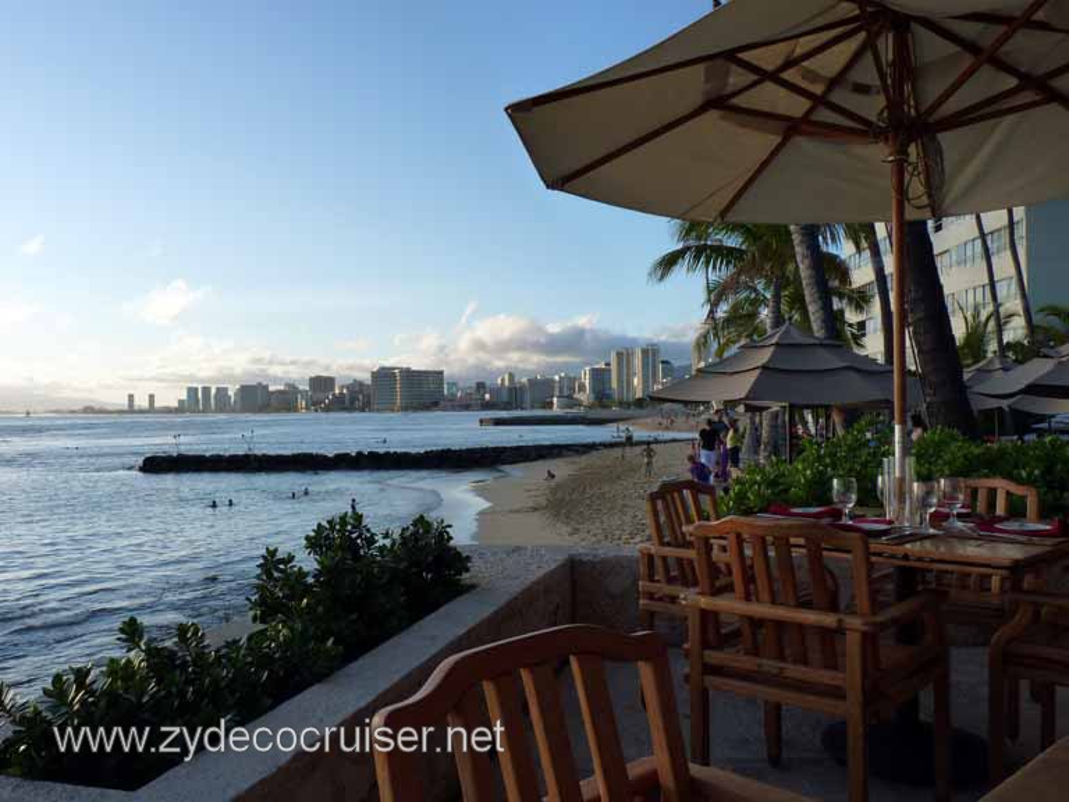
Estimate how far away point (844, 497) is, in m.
3.396
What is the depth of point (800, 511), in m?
3.605
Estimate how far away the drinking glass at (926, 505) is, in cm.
328.3
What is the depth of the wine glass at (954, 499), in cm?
331.8
